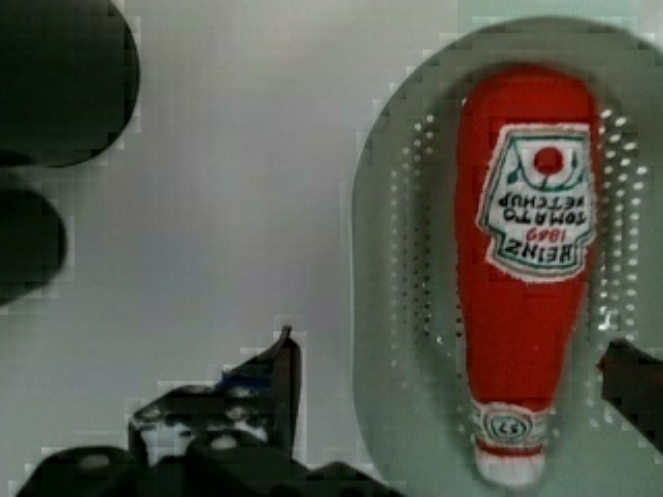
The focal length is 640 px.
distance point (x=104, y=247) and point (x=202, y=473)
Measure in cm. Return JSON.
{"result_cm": 24.6}

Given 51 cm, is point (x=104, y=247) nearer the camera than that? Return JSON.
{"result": true}

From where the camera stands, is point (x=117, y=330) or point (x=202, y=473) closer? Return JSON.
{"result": "point (x=202, y=473)"}

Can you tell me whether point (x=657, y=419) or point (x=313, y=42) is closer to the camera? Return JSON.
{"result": "point (x=657, y=419)"}

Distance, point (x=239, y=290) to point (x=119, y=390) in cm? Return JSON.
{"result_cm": 7.8}

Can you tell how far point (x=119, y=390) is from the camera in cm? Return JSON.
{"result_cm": 32.0}

